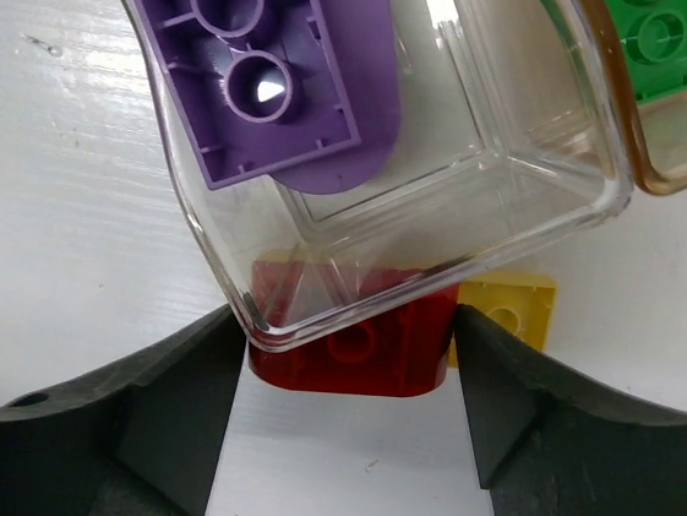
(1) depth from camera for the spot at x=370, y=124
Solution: approx. 108mm
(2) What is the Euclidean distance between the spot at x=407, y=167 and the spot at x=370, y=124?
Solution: approx. 45mm
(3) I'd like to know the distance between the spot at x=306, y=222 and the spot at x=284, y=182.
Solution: approx. 48mm
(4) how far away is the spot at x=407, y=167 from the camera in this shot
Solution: approx. 150mm
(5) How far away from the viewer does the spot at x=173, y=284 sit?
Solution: approx. 165mm
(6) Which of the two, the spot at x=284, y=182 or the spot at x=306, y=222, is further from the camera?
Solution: the spot at x=306, y=222
